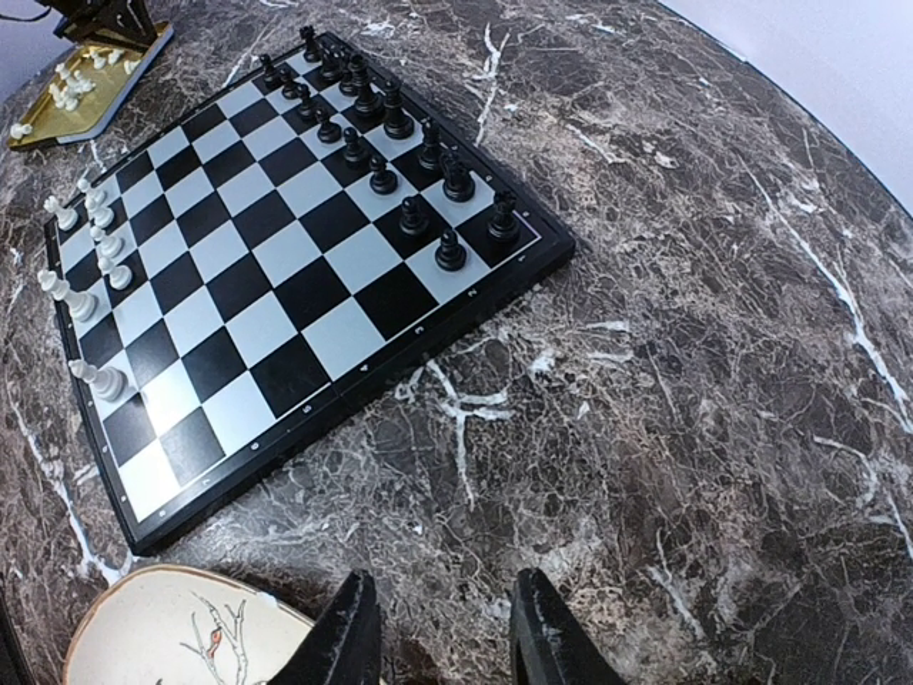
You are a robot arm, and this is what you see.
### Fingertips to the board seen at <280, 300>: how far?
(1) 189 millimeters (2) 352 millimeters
1

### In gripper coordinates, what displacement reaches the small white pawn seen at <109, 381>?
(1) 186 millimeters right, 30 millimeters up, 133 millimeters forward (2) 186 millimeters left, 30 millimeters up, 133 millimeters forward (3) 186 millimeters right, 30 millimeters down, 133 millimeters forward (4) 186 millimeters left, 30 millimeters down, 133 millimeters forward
4

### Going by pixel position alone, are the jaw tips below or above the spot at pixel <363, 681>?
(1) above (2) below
1

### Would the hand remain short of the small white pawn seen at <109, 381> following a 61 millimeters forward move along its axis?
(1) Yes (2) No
1

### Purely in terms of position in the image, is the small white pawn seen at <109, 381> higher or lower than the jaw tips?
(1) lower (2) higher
2

